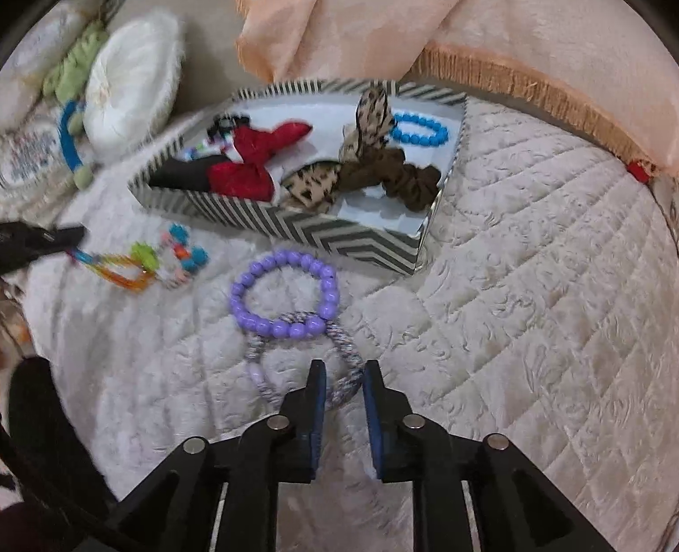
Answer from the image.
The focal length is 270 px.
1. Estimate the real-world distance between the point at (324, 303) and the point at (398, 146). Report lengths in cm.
approx. 17.3 cm
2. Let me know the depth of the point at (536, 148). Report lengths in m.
approx. 0.220 m
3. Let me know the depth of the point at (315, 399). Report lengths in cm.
approx. 9.0 cm
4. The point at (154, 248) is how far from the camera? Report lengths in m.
approx. 0.218 m
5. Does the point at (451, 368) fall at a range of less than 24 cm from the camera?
yes
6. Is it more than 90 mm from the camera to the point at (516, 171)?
yes
